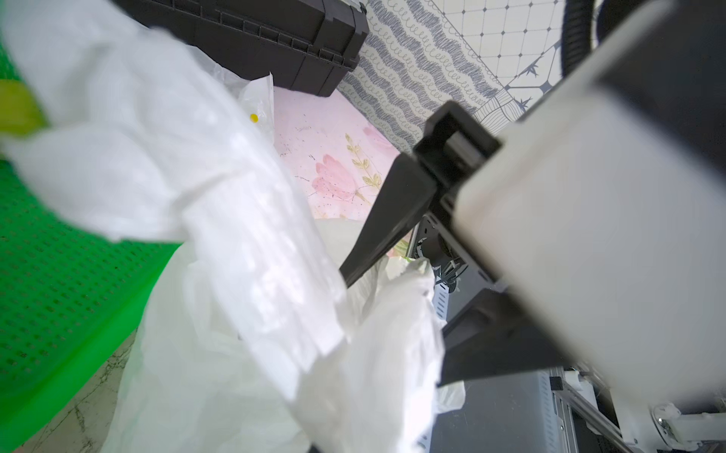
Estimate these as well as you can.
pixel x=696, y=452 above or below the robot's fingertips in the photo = below
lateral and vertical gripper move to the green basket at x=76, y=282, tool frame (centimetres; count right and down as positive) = [-28.0, 7.8]
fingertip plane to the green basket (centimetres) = 13.8
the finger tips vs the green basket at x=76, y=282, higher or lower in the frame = lower
